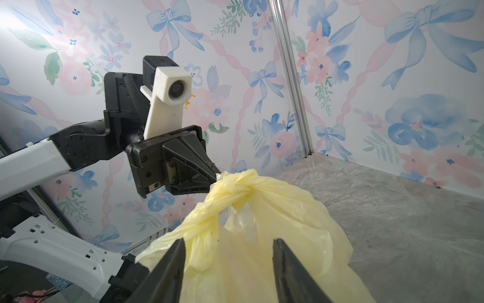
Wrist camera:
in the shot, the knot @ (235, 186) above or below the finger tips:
Above.
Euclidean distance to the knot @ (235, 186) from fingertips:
54 millimeters.
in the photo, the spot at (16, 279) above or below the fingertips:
Below.
